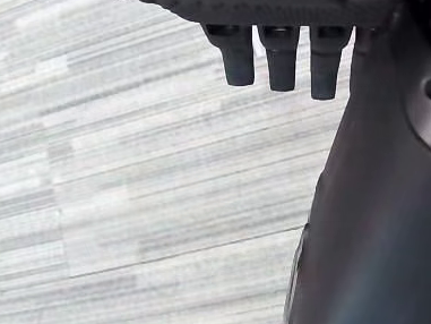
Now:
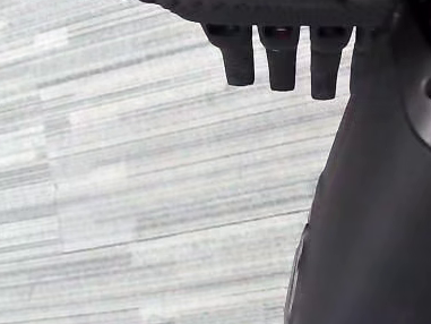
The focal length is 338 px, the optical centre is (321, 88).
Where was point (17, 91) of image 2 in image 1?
[20, 119]
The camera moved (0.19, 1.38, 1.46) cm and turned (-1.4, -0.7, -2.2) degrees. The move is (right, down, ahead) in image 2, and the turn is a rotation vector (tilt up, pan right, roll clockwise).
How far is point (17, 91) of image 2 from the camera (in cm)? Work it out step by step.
In image 1: (20, 119)
Lens distortion: small
With the camera's turn undone = (20, 119) rotated by (1.4, 0.7, 2.2) degrees = (27, 99)
Shift in x = 27 - 17 = 10 px
Pixels from centre = 27 - 321 = -294 px
Depth = (focal length * move right - pixels from centre * move ahead) / shift = (338 * 0.19 - (-294) * 1.46) / 10 = (64.22 - (-429.24)) / 10 = 493.46 / 10 = 49.3 cm
